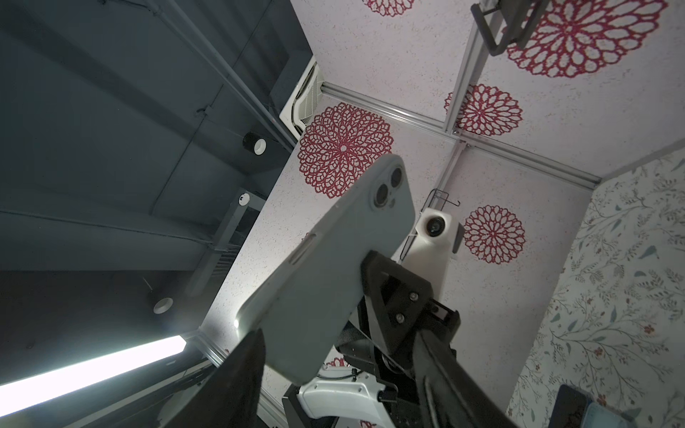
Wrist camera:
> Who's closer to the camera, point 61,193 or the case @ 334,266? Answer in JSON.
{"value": "case @ 334,266"}
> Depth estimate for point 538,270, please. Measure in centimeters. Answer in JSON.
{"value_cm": 69.1}
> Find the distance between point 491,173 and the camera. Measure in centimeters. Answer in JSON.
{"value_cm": 78.2}
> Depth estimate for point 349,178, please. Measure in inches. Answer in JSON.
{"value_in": 35.4}
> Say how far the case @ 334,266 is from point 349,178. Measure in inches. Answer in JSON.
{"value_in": 29.9}
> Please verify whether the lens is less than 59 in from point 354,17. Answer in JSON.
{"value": true}
